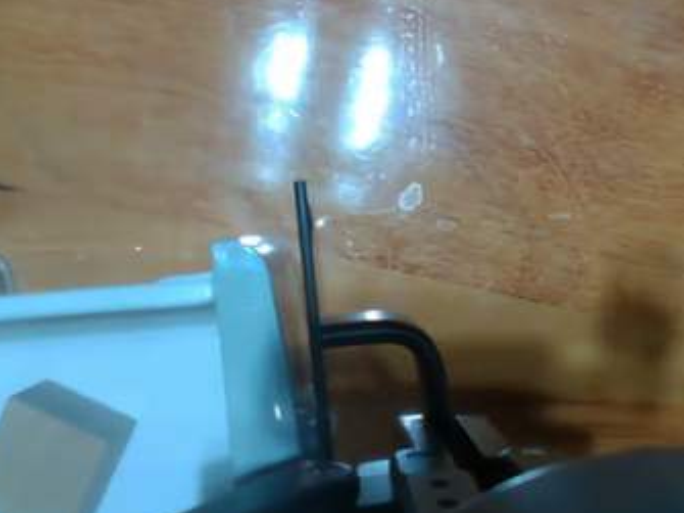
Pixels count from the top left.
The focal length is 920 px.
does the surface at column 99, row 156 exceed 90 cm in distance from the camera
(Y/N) N.
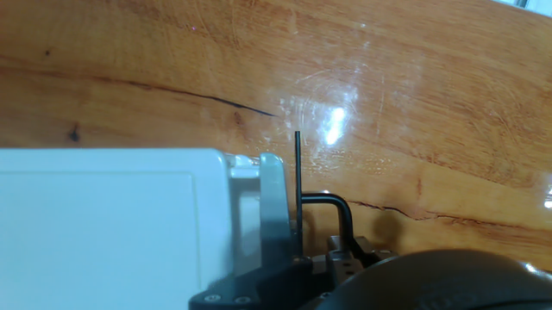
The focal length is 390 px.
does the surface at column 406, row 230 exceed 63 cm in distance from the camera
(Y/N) N.
